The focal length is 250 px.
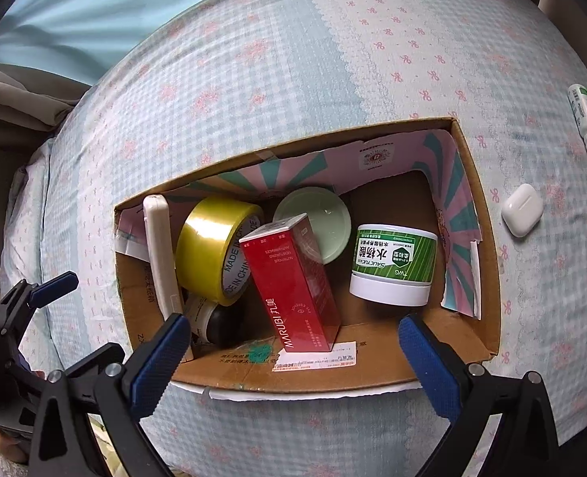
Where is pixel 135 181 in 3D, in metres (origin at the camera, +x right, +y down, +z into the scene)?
(-0.245, -0.091, 0.318)

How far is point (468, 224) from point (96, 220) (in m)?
0.534

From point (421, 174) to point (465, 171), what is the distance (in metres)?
0.082

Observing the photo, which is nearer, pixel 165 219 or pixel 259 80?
pixel 165 219

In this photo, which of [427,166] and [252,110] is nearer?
[427,166]

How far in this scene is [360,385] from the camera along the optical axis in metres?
0.124

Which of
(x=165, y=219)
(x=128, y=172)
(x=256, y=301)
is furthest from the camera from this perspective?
(x=128, y=172)

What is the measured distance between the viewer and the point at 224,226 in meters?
0.178

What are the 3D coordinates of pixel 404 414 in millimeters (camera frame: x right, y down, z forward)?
(122, 191, 198)

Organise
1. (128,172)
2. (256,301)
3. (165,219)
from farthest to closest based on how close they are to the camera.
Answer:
1. (128,172)
2. (256,301)
3. (165,219)

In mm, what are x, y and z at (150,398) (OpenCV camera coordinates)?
(-51, 56, 62)

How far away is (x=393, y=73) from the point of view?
211 millimetres

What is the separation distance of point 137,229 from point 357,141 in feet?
0.737

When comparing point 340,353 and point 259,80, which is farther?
point 259,80

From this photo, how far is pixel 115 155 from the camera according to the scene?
0.343 metres

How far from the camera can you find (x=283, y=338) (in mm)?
182

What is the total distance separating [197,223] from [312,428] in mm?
253

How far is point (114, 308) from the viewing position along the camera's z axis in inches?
12.75

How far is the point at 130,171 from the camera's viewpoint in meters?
0.324

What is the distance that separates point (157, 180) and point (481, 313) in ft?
1.269

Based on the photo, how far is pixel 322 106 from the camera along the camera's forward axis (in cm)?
23.9

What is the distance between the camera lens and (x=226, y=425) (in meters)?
0.248

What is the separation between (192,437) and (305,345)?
291 millimetres
